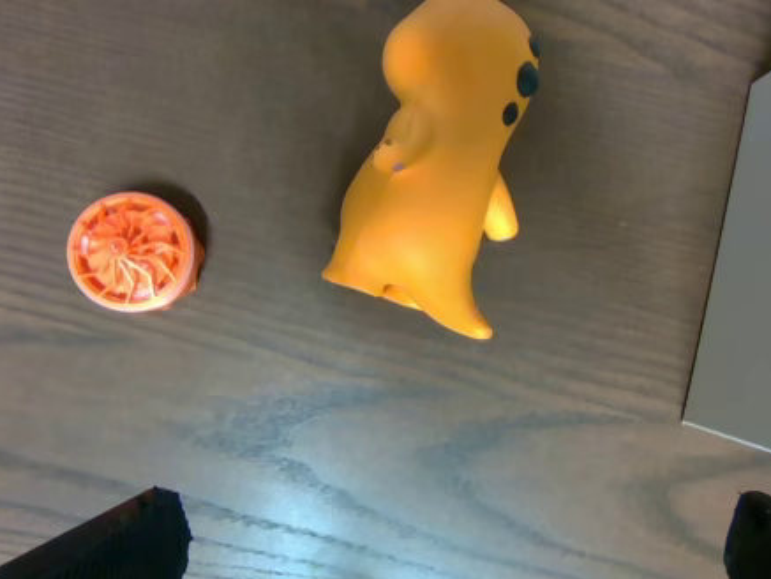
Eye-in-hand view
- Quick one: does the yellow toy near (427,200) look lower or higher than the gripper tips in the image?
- Higher
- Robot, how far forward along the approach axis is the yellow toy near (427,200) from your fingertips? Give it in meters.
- 0.145 m
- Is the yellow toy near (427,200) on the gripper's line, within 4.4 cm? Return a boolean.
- True
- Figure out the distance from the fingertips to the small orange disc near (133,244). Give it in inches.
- 8.3 in
